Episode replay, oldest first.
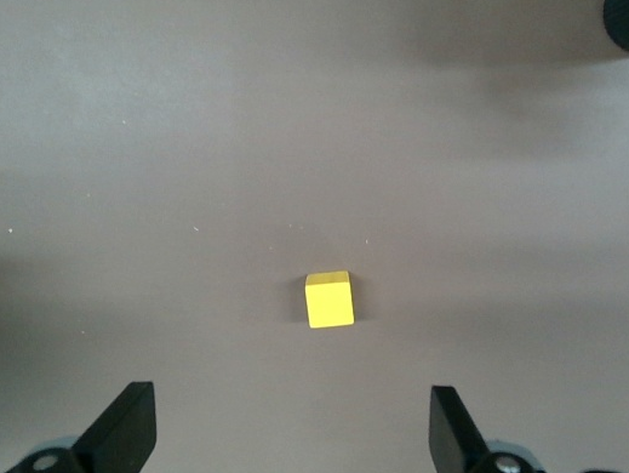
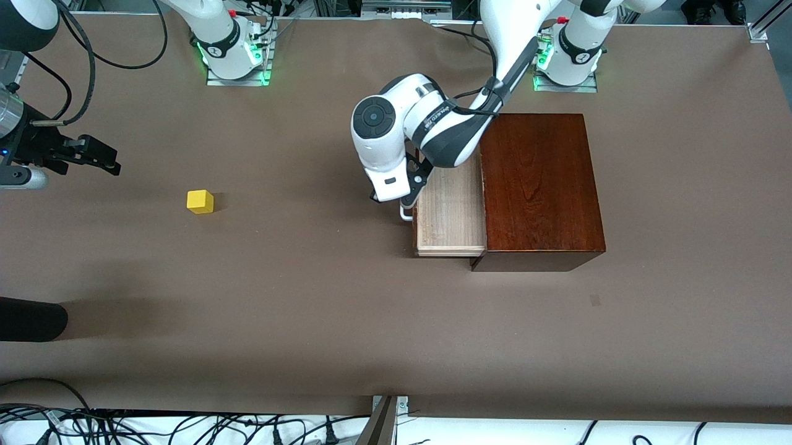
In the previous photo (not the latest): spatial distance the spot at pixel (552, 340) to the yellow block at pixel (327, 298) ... 28.5 cm
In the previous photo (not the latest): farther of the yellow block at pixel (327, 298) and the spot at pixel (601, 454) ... the spot at pixel (601, 454)
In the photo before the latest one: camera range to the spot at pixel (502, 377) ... 57.4 cm
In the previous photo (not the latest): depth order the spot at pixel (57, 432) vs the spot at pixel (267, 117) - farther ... the spot at pixel (57, 432)
